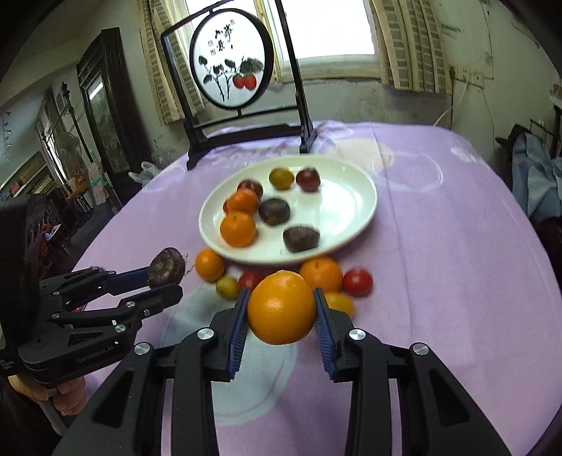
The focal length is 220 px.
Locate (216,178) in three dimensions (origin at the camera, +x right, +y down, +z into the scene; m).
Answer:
(-0.148, -0.137, 0.459)

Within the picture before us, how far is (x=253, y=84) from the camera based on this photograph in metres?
0.407

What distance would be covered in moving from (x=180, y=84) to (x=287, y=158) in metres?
0.429

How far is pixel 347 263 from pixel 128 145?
1.677 metres

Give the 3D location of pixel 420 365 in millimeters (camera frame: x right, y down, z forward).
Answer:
(49, 45, 55)

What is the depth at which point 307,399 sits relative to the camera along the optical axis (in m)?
0.140

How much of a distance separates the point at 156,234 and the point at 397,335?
404 millimetres

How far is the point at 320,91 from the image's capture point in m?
0.899

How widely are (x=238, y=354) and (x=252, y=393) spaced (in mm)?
114

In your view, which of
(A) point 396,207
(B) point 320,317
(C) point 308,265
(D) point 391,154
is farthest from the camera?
(D) point 391,154

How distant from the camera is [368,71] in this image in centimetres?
73.9

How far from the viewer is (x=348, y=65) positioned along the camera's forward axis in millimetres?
761

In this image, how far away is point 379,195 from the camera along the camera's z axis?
0.997 feet

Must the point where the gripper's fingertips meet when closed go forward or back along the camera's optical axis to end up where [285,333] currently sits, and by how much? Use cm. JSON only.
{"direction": "back", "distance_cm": 3.5}

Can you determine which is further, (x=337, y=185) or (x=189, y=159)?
(x=189, y=159)

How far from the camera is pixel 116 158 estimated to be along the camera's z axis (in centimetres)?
129.6

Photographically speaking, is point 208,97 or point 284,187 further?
point 208,97

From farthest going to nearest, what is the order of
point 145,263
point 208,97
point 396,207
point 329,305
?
point 208,97 > point 145,263 > point 396,207 > point 329,305

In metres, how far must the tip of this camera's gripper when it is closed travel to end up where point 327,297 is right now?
0.062

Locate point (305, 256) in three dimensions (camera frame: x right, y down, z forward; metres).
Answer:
(0.023, 0.017, 0.210)

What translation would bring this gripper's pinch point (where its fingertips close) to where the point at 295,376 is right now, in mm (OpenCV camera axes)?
(11, 81, 29)

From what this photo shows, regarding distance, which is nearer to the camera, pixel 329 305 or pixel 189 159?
pixel 329 305

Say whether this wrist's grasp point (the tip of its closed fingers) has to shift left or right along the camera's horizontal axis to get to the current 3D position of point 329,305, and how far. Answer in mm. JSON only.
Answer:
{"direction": "right", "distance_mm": 38}

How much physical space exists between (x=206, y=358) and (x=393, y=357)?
6.9 centimetres

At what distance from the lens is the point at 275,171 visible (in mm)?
343

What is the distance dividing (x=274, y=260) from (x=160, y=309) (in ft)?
0.383

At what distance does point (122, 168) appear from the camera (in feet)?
4.430
